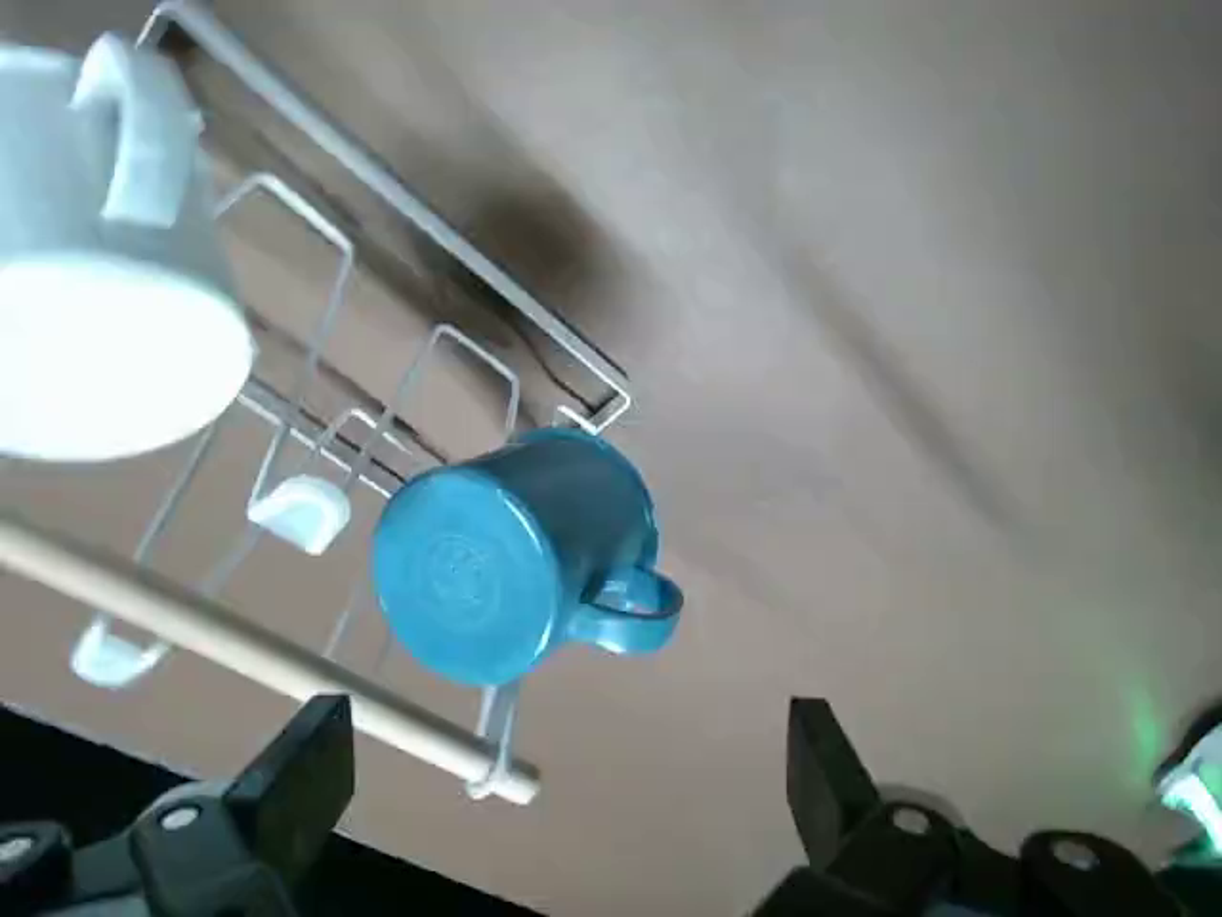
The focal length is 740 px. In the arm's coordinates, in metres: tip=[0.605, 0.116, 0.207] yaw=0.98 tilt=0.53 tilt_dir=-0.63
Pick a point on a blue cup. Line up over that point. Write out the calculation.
Blue cup: pixel (512, 554)
Going straight down, the gripper lands at: (609, 294)
Offset right in the picture ≈ -0.021 m
Offset up in the picture ≈ -0.004 m
Picture right, in the arm's axes = (cos(yaw), sin(yaw)) = (cos(0.98), sin(0.98)) = (0.557, 0.830)
Picture up, in the arm's axes = (-sin(yaw), cos(yaw)) = (-0.830, 0.557)
Move = offset right * picture right + offset up * picture up = -0.021 * (0.557, 0.830) + (-0.004) * (-0.830, 0.557) = (-0.008, -0.020) m
New position = tip + move = (0.605, 0.116) + (-0.008, -0.020) = (0.597, 0.096) m
Distance to move = sqrt((-0.008)^2 + (-0.020)^2) = 0.022 m
Lined up to begin with (within 0.02 m)? 0.022 >= 0.02, so no
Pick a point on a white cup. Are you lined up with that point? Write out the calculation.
White cup: pixel (104, 325)
Going straight down, the gripper lands at: (609, 294)
Offset right in the picture ≈ -0.099 m
Offset up in the picture ≈ 0.067 m (measured parallel to the ground, though from here the point appears below the landing spot)
Picture right, in the arm's axes = (cos(yaw), sin(yaw)) = (cos(0.98), sin(0.98)) = (0.557, 0.830)
Picture up, in the arm's axes = (-sin(yaw), cos(yaw)) = (-0.830, 0.557)
Move = offset right * picture right + offset up * picture up = -0.099 * (0.557, 0.830) + 0.067 * (-0.830, 0.557) = (-0.111, -0.045) m
New position = tip + move = (0.605, 0.116) + (-0.111, -0.045) = (0.494, 0.071) m
Distance to move = sqrt((-0.111)^2 + (-0.045)^2) = 0.120 m
Lined up (within 0.02 m)? 0.120 >= 0.02, so no
